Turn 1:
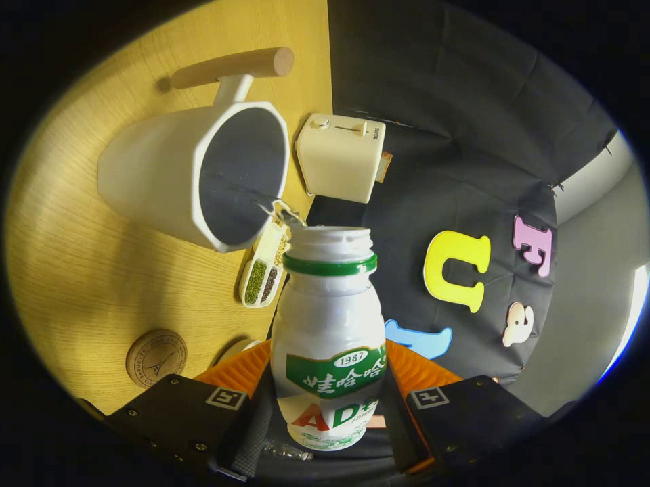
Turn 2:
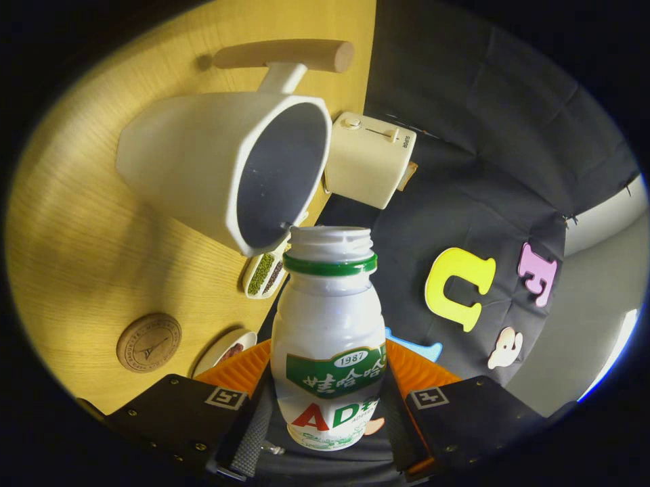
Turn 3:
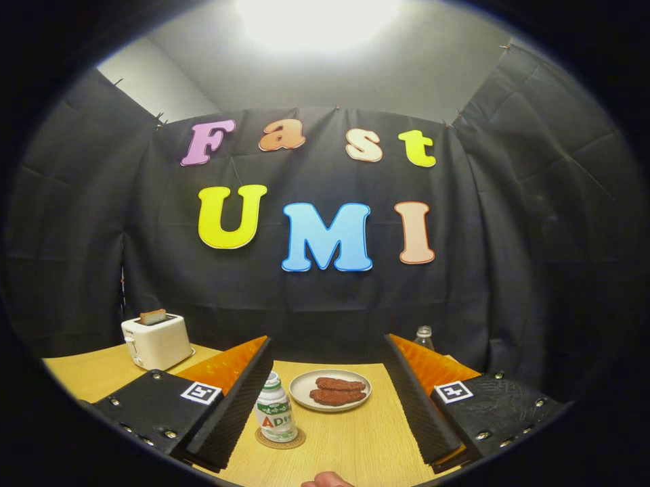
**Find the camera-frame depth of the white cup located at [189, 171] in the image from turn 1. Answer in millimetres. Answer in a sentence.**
I'd estimate 59 mm.

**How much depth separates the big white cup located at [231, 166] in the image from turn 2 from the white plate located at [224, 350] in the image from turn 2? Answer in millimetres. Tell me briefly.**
by 209 mm

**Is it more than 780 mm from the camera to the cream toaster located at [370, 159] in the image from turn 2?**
No.

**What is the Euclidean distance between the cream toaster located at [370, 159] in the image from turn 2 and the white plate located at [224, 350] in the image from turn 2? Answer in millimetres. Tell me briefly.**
Roughly 423 mm in a straight line.

